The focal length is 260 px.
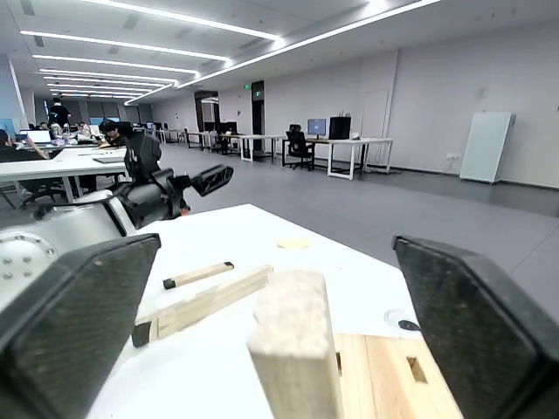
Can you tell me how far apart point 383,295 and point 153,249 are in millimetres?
452

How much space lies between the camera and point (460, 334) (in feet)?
0.208

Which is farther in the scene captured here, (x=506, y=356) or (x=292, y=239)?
(x=292, y=239)

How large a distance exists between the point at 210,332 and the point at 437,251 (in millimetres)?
367

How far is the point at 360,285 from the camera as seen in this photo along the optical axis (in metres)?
0.494

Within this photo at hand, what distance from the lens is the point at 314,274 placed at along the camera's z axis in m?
0.096

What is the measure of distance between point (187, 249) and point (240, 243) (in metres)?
0.128

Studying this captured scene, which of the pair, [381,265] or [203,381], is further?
[381,265]

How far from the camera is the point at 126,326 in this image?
0.076 m

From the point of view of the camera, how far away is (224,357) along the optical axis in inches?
13.28

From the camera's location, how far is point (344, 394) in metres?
0.274

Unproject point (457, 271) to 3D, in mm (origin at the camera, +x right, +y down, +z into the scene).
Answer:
(43, 11, 64)

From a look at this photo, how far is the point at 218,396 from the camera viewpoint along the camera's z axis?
287mm

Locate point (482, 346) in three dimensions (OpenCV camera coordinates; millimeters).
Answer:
(44, 26, 57)

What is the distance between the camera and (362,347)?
1.085 feet

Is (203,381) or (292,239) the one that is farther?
(292,239)

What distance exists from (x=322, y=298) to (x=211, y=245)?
59.6cm
